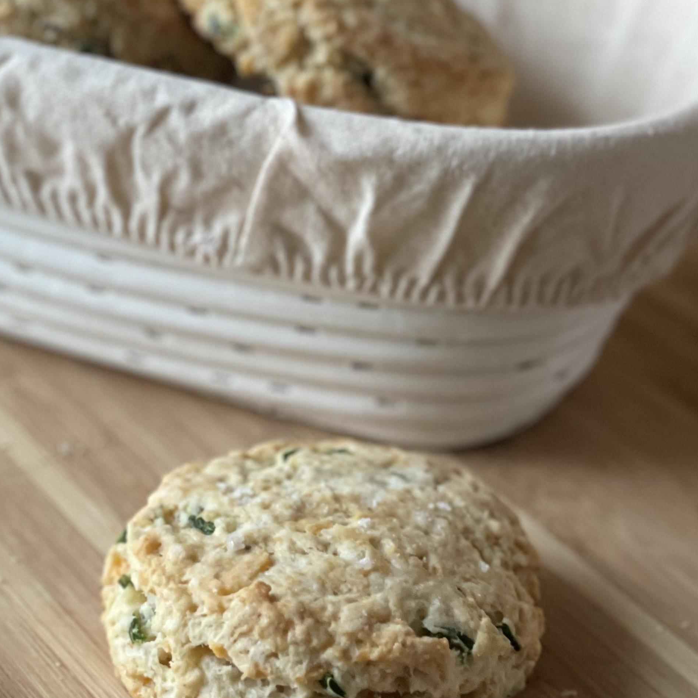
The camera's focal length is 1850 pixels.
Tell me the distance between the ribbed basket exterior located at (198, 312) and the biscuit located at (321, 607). 0.09m
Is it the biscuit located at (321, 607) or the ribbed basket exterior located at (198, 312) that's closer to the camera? The biscuit
